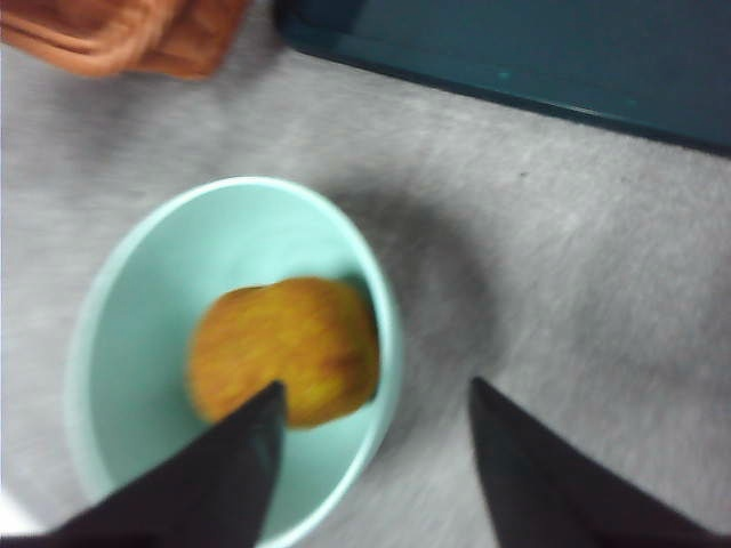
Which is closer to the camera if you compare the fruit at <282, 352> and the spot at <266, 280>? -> The fruit at <282, 352> is in front.
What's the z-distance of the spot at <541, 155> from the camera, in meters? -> Close to 0.197 m.
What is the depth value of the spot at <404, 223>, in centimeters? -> About 21.2 cm.
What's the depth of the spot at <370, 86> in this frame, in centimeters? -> The depth is 23.3 cm.
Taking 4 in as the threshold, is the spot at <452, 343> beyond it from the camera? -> yes
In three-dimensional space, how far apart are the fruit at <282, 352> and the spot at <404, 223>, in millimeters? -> Estimated: 76 mm.
